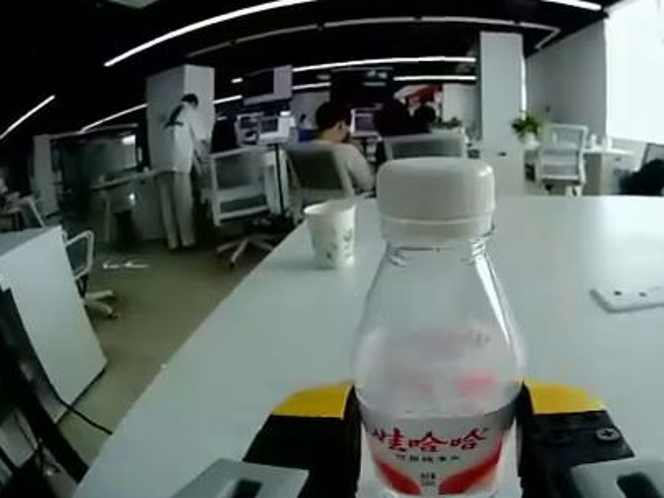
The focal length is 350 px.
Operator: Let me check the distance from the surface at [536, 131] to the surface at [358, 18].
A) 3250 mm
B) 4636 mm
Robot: A
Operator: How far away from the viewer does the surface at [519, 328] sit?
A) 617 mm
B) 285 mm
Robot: B
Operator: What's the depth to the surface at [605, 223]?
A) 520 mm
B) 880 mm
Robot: A
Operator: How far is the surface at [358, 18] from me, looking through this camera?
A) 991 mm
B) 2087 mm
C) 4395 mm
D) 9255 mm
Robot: C
